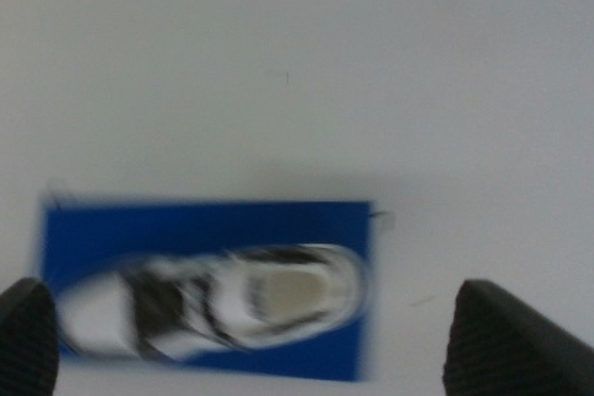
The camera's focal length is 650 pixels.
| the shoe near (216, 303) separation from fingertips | 8.0 in |
